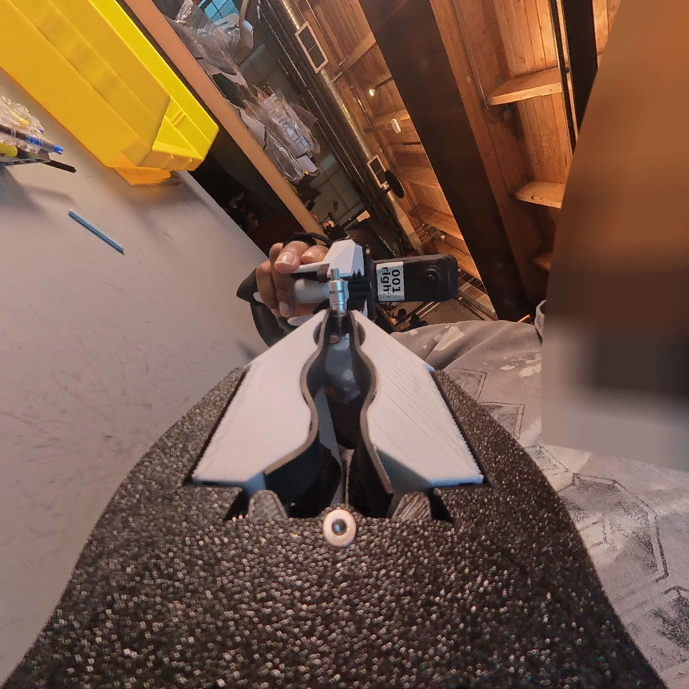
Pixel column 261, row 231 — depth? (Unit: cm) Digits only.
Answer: 70.1
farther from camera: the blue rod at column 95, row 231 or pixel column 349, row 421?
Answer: pixel column 349, row 421
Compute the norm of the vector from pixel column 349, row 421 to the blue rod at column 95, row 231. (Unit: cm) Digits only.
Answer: 45.0
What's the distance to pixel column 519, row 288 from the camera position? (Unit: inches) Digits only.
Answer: 186.6
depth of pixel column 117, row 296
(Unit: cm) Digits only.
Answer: 21.0
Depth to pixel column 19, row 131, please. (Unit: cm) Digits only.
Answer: 17.4
